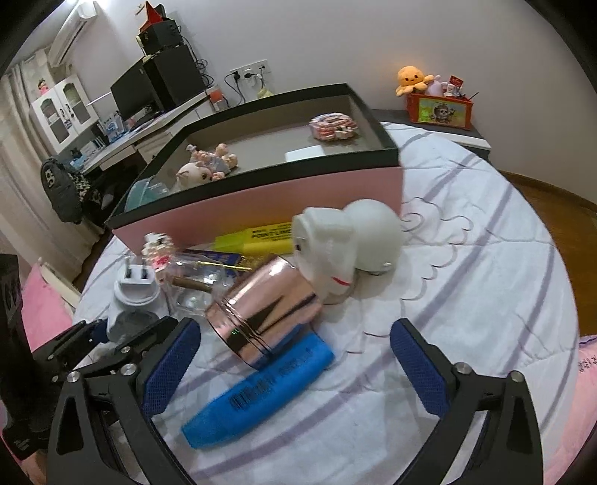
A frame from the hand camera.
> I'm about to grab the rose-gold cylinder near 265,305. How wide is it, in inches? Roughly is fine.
Close to 2 in.
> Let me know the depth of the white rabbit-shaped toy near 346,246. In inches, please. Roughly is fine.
About 5 in from the camera.
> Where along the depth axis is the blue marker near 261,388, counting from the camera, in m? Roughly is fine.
Somewhere near 0.11 m.
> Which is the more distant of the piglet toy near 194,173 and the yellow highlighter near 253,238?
It's the piglet toy.
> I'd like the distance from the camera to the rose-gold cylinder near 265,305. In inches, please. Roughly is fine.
Somewhere near 4 in.
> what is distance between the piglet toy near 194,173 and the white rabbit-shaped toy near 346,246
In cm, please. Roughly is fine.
Somewhere around 19 cm.
